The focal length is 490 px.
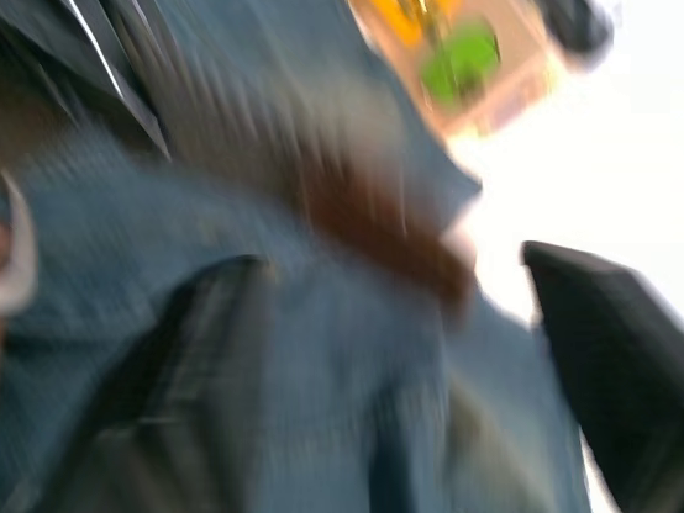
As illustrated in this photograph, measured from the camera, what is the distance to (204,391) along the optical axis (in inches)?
2.41

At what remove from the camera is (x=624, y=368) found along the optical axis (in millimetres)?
68

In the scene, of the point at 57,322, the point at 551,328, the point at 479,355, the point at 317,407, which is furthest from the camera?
the point at 479,355

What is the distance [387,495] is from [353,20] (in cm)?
42.4

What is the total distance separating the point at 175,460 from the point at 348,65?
1.382 feet

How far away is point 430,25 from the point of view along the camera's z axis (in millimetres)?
474

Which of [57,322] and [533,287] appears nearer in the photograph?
[533,287]

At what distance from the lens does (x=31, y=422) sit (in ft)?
0.493

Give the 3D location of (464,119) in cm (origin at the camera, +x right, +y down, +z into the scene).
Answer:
(12.2, -13.6, 47.6)

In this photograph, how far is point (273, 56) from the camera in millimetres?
352

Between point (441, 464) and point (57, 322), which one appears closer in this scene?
point (57, 322)

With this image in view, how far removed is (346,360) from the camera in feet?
0.828

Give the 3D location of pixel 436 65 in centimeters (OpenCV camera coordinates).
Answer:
(9.2, -18.6, 46.8)

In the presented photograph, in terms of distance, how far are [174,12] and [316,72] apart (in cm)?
12.3

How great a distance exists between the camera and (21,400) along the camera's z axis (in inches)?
5.97

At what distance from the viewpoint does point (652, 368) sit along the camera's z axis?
0.063m

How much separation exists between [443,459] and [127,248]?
17.7 cm

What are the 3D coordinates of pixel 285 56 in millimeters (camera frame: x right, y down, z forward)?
(-42, -151, 365)

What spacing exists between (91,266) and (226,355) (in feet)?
0.476

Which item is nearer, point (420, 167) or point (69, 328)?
point (69, 328)

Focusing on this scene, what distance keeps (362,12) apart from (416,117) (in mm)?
132

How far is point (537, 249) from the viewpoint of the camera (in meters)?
0.099

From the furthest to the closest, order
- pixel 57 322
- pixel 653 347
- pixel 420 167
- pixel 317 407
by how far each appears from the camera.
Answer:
pixel 420 167 > pixel 317 407 > pixel 57 322 > pixel 653 347
